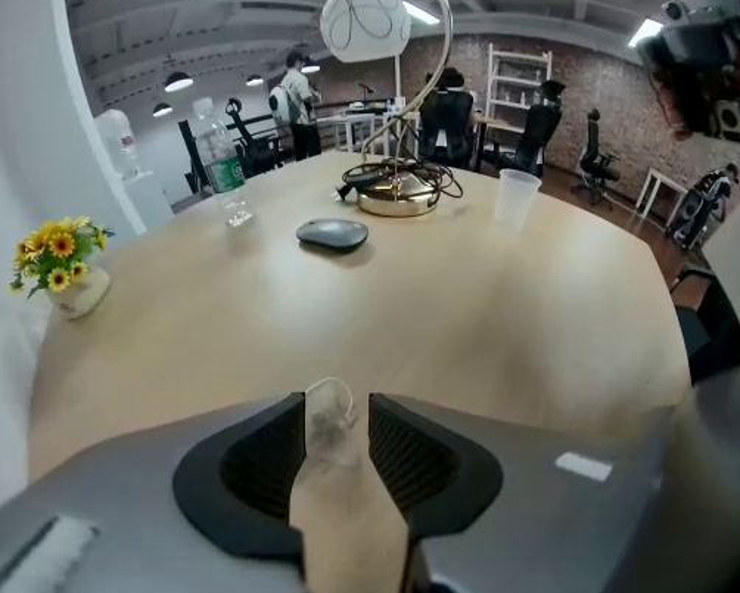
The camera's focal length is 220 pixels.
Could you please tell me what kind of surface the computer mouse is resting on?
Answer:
A light wooden table
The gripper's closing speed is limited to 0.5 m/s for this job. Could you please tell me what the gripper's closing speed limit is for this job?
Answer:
0.5 m/s
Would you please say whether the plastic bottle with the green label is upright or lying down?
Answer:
Upright
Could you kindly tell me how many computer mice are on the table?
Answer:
One
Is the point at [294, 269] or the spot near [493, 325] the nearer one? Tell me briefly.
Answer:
Closer: the spot near [493, 325]
